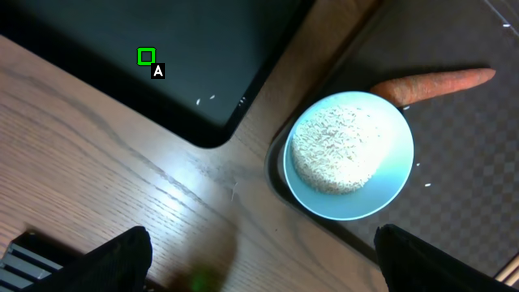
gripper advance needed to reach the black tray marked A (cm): 19.6
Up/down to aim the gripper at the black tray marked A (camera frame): up
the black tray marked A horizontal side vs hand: left
